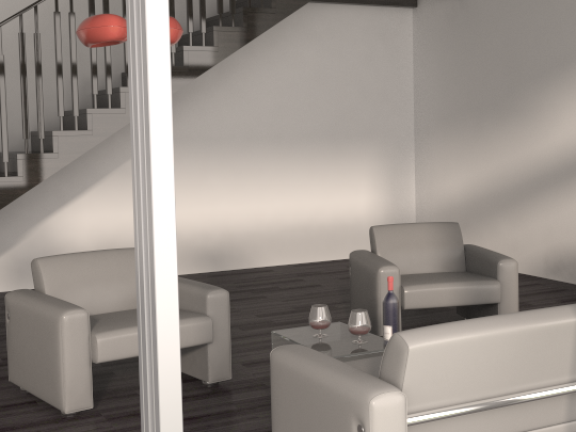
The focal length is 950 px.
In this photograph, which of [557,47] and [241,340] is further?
[557,47]

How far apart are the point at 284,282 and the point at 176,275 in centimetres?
646

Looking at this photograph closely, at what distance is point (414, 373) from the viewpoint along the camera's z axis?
3.15 m

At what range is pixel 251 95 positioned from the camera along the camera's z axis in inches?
374

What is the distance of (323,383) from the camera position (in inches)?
131

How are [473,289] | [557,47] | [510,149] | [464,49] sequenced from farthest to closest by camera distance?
[464,49] > [510,149] > [557,47] > [473,289]

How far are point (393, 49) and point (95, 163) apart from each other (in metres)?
3.40

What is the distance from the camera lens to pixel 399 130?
403 inches

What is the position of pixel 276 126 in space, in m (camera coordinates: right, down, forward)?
(-0.11, -0.91, 9.64)

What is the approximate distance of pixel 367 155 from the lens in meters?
10.1

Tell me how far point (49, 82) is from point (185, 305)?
407cm

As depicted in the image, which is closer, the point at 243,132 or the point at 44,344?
the point at 44,344

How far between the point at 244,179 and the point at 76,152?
211 centimetres

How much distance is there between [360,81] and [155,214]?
797 centimetres

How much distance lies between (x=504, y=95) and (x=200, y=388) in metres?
4.84

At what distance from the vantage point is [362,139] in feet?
33.0

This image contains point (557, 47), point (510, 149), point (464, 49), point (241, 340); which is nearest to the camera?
point (241, 340)

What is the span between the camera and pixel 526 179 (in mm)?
8568

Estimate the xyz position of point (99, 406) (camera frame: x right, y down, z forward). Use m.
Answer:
(-0.95, 0.97, 4.97)

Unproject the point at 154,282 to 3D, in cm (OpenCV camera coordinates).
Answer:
(-31, 15, 224)

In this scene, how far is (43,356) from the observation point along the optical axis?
492 cm

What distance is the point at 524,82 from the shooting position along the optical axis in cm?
850
